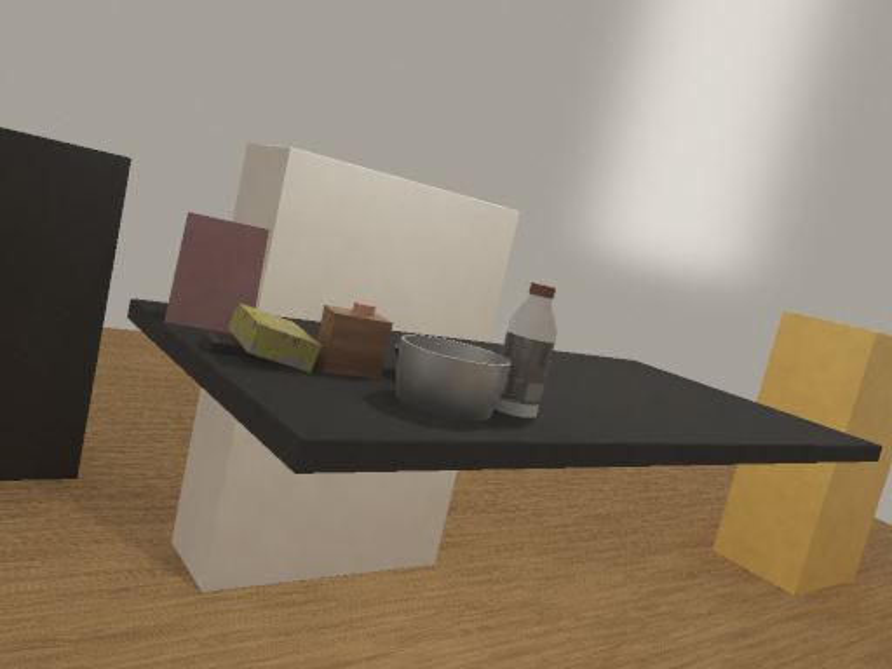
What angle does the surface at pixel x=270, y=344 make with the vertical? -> 0 degrees
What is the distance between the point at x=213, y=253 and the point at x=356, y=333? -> 249 mm
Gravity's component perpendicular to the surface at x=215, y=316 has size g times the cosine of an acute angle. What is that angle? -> 63 degrees
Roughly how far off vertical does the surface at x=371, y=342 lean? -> 0 degrees
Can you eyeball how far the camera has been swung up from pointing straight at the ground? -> 82 degrees
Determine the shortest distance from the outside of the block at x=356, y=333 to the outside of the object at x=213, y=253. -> 107 mm
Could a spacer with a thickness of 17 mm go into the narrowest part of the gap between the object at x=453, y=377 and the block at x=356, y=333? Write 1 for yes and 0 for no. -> 1
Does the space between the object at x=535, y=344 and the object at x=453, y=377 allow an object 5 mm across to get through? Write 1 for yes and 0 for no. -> 1
